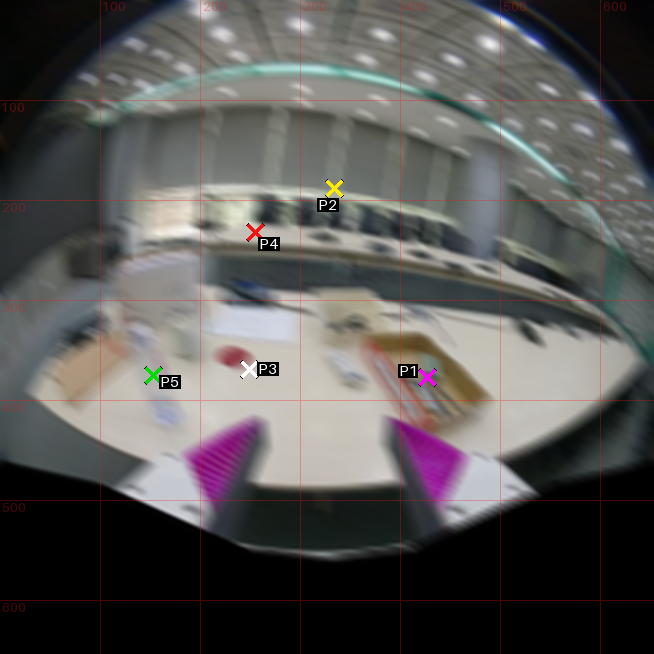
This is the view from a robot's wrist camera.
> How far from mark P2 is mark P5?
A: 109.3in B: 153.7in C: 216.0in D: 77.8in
C
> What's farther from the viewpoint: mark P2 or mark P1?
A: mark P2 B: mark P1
A
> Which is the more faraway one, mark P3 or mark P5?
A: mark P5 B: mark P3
B
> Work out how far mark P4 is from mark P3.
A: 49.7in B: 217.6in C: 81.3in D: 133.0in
C
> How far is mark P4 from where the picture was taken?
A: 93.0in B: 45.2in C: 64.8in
A
